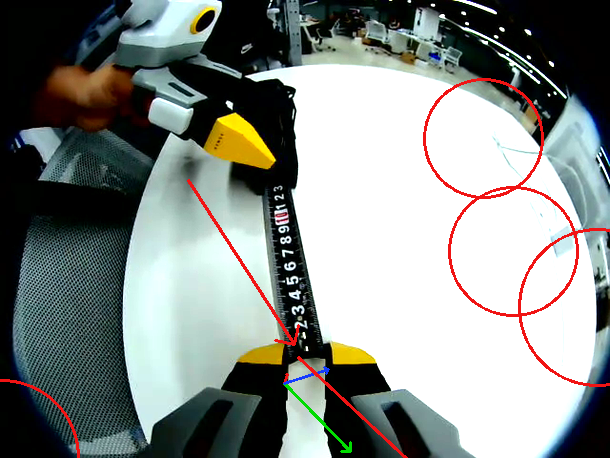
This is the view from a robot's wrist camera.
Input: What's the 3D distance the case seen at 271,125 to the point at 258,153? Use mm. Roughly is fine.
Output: 33
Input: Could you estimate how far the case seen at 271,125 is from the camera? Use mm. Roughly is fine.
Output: 136
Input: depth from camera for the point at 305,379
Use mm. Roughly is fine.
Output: 116
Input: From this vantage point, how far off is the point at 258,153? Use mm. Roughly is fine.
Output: 125
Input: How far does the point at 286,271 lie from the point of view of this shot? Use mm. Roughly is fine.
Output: 125
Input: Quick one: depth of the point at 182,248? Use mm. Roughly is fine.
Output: 160
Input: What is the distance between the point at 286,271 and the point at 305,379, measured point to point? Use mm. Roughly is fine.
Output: 77
